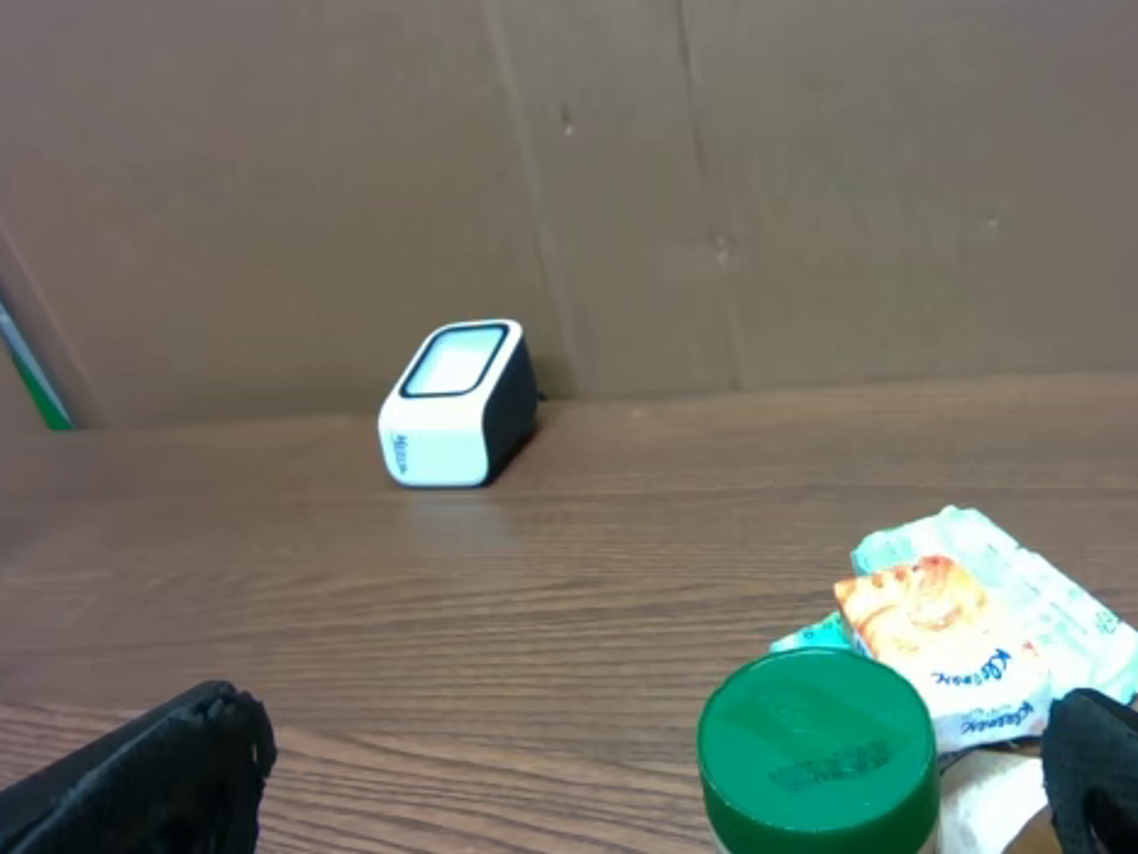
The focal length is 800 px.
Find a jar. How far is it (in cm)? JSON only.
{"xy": [814, 723], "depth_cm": 21.9}
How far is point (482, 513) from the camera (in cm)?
54.2
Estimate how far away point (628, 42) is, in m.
0.555
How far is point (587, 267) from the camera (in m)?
0.646
